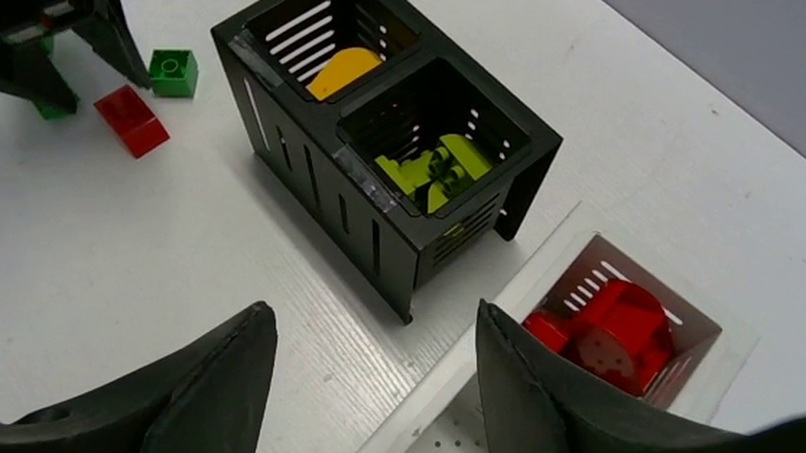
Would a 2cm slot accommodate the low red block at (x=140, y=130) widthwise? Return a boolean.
false
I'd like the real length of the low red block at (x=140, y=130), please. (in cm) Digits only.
5.5
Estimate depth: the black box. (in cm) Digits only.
35.0
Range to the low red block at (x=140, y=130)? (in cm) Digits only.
43.6
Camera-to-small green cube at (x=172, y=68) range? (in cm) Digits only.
46.4
